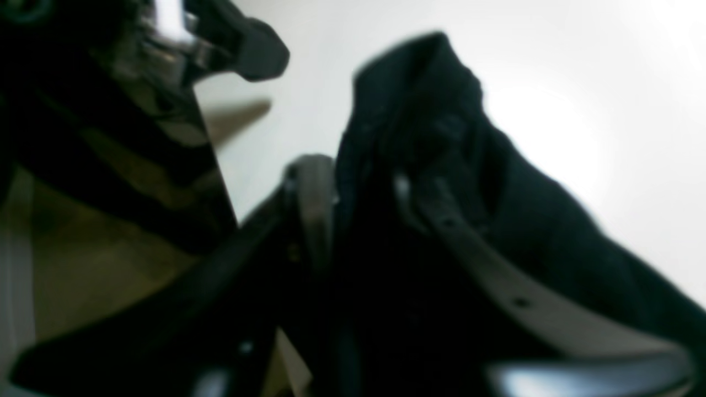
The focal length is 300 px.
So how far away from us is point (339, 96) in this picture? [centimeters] 25.1 cm.
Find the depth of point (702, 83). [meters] 0.212 m.
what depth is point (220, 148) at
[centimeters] 24.7 cm.
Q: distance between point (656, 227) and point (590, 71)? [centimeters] 12.3 cm.
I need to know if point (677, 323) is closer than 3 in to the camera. No.
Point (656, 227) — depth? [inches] 7.1 in.
